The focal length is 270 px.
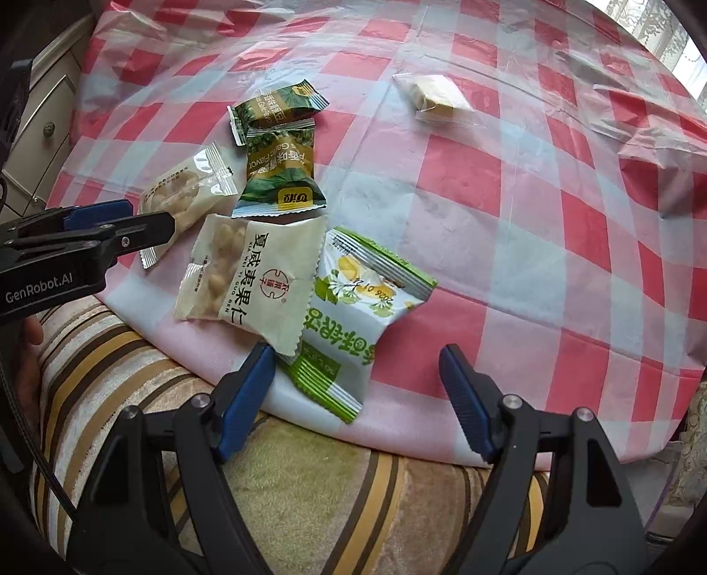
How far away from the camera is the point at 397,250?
0.143 m

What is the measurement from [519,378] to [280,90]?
0.259 meters

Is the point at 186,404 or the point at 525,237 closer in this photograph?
the point at 186,404

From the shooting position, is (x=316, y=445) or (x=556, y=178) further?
(x=556, y=178)

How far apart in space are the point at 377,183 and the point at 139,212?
17.2cm

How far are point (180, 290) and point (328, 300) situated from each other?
0.307 ft

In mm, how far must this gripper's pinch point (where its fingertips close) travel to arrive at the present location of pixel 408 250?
58

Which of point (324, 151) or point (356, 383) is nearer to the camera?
point (356, 383)

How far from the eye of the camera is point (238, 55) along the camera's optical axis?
22.1 cm

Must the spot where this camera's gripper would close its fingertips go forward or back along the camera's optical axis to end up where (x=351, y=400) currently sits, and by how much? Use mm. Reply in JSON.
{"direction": "back", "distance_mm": 20}

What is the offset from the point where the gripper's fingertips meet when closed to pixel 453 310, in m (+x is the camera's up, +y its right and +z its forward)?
(0.018, 0.048, 0.004)

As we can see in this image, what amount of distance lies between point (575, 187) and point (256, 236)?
238mm

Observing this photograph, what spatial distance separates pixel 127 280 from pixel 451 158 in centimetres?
23.8

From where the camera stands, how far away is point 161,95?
205 millimetres

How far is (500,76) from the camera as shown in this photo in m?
0.206

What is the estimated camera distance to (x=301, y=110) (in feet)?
0.539

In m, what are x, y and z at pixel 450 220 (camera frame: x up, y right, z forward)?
(0.031, 0.054, 0.150)

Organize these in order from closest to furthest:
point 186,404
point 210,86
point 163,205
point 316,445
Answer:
1. point 186,404
2. point 316,445
3. point 163,205
4. point 210,86

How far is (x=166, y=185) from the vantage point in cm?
14.3

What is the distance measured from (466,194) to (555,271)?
0.076 meters

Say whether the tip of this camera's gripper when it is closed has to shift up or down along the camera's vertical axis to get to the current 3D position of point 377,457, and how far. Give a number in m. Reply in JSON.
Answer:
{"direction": "down", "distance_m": 0.047}

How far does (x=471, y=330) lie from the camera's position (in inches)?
5.13

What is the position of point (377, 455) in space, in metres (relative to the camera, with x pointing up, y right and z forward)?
(-0.084, 0.009, 0.106)

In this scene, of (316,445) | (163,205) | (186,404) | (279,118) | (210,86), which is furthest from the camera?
(210,86)

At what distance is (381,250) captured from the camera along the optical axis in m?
0.126

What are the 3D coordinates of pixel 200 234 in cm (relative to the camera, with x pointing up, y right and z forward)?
(2.4, -9.2, 13.9)

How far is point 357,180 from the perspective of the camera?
0.158 m
